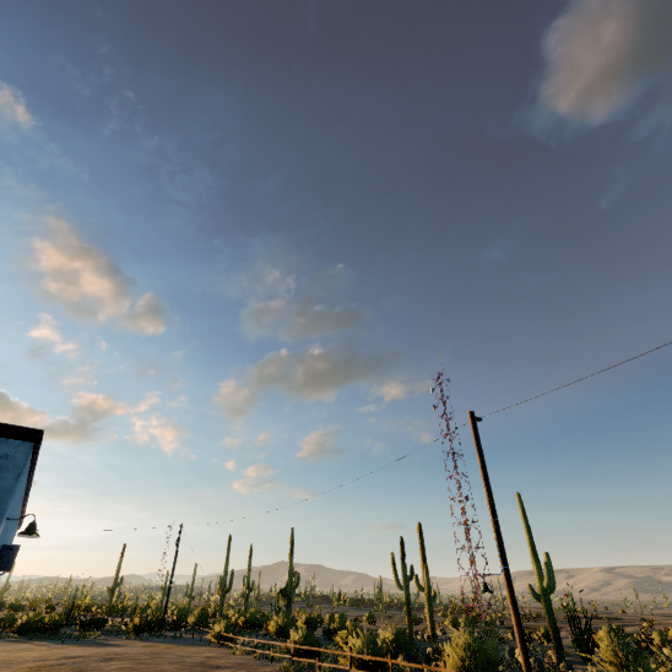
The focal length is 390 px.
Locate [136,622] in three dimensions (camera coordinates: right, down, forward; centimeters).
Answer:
(-1685, 2415, 3345)

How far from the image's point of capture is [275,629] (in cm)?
3299

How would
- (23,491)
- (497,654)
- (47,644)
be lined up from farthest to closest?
(47,644) > (497,654) > (23,491)

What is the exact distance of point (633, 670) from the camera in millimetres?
7546

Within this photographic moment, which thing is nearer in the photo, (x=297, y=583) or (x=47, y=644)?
(x=47, y=644)

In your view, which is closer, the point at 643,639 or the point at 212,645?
the point at 212,645

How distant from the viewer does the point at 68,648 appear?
80.9 feet

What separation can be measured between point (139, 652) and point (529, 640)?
98.6ft

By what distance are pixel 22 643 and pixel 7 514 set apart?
29.2m

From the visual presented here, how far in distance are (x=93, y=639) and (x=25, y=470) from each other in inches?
1275

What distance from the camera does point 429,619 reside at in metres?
37.8

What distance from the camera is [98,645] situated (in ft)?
87.2

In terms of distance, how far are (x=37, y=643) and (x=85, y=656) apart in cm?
1193

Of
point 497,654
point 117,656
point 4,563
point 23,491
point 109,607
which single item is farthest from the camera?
point 109,607

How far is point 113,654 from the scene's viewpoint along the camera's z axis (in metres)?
21.1

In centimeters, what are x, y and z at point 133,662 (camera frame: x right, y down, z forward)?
(-912, 1465, 1782)

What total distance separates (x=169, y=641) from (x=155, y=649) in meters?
5.85

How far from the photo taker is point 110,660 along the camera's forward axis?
730 inches

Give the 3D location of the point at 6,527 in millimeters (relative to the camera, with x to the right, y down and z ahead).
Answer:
(-8194, 4768, 9770)

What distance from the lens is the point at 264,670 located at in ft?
57.5

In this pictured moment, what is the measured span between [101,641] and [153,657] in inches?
526

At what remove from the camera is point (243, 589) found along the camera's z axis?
54.9 m
